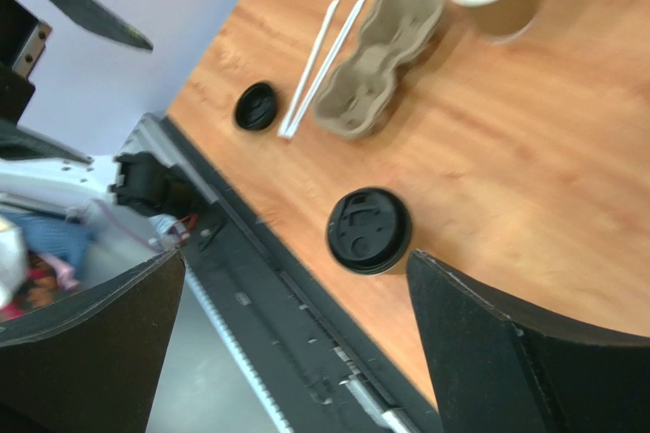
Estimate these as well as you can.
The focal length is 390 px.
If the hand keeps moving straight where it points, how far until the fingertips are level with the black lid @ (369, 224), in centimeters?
14.6
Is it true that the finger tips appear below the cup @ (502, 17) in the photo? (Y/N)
Y
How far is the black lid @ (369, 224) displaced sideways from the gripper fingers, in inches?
right: 2.7
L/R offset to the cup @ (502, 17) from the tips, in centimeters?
right: 21.9
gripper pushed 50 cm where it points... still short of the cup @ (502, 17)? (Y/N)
N
